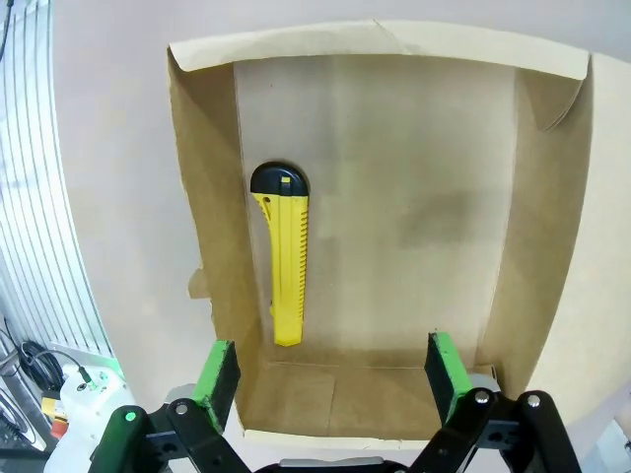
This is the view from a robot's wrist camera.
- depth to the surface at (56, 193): 42.1 cm
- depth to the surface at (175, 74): 13.5 cm
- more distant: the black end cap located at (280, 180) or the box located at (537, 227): the black end cap
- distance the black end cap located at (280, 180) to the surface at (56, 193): 41.2 cm
